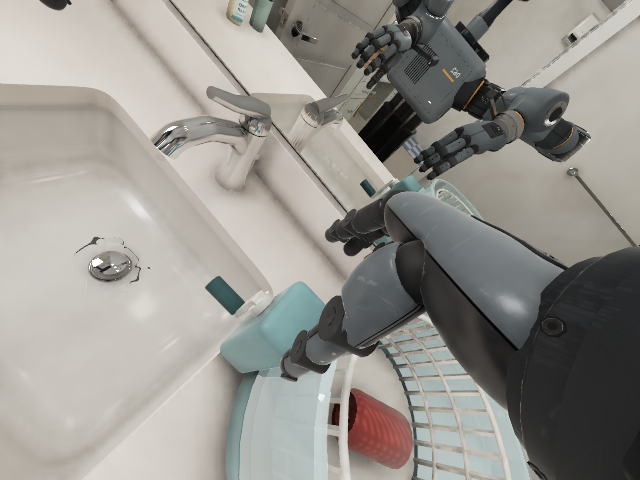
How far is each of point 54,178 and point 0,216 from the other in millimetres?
95

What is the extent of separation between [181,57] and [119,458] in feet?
1.995

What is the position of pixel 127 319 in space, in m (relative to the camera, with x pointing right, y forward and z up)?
(-0.317, 0.373, -0.131)

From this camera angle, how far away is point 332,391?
279 millimetres

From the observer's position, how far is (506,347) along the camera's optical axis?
1.97 inches

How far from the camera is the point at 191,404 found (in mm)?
253

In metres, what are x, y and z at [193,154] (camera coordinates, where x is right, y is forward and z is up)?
(-0.230, 0.411, 0.155)

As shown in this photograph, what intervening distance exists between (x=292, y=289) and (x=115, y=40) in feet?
1.968

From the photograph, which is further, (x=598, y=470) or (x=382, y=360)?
(x=382, y=360)

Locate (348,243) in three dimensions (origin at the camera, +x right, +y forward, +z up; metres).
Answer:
(0.027, 0.213, -0.003)

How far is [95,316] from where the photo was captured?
354mm

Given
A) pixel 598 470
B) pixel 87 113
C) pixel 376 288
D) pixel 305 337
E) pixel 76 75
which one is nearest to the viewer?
pixel 598 470

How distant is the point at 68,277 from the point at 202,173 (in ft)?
0.860

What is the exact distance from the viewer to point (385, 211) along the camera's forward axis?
0.119 metres

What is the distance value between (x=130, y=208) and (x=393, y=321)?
55.3cm

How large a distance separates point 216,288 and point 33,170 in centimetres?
42.1

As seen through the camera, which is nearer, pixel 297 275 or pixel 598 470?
pixel 598 470

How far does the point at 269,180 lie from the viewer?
1.519ft

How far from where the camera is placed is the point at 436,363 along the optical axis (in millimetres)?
300

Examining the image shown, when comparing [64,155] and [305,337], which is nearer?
[305,337]

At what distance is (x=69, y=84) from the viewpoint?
0.344m

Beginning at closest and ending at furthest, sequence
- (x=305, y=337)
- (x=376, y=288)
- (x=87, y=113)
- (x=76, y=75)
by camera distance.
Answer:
(x=376, y=288) → (x=305, y=337) → (x=76, y=75) → (x=87, y=113)

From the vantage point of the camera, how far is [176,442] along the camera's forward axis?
23.3 cm
